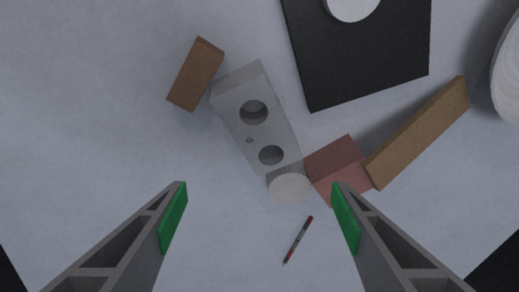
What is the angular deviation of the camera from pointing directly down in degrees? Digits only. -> 34
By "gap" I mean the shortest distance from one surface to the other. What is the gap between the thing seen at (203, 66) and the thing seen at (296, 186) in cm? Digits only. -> 12.1
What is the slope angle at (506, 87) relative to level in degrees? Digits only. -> 35
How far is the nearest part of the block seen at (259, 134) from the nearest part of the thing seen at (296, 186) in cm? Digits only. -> 2.7
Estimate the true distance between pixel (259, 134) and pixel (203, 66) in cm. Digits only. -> 7.9
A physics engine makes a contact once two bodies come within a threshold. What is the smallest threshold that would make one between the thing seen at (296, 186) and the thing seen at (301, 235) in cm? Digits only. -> 6.2
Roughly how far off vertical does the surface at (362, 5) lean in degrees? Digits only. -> 90
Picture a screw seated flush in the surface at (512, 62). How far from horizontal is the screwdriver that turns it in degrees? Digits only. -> 87
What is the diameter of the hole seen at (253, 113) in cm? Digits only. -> 2.6
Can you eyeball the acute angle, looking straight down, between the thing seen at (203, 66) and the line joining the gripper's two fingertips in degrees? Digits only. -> 57
